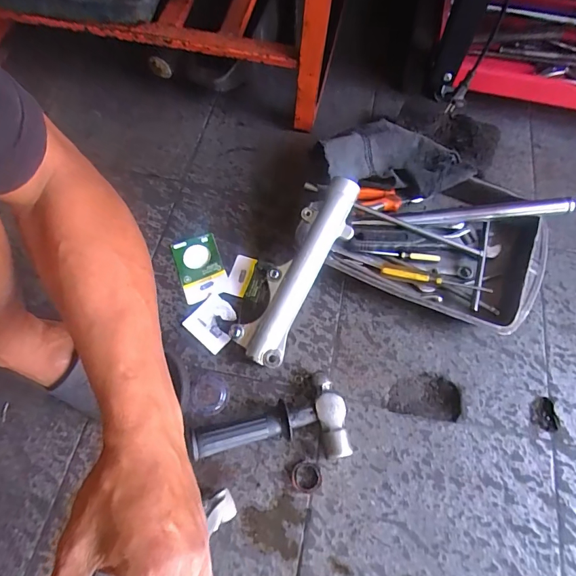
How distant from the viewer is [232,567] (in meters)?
0.47

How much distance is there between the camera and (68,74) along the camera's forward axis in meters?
0.72

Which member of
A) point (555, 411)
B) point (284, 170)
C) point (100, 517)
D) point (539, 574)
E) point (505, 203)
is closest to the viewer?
point (100, 517)

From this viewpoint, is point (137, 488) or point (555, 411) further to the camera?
point (555, 411)

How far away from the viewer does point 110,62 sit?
725mm

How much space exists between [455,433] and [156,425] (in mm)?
405

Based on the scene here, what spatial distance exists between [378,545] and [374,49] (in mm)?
859

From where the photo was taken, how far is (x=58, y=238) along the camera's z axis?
1.001 feet

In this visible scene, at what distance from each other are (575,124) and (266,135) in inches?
22.21

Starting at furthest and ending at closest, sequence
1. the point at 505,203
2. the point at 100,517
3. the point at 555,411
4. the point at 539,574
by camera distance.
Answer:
the point at 505,203
the point at 555,411
the point at 539,574
the point at 100,517

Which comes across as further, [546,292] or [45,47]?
[45,47]

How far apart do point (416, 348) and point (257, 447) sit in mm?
257

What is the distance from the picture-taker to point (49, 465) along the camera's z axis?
50.9 cm

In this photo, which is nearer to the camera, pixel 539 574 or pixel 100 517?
pixel 100 517

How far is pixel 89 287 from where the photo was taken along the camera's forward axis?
0.30 m

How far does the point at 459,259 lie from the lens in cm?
62.1

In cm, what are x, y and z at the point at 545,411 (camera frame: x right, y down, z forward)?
(34.8, 16.6, 53.6)

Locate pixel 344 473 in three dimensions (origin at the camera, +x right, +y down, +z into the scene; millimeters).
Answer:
(72, 231, 506)

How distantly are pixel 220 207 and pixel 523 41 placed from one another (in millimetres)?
615

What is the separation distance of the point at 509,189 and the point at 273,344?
46.6 centimetres

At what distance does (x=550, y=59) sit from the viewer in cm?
69.5

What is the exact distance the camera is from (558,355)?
1.847ft

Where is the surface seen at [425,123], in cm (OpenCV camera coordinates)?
(23.8, -28.6, 67.7)
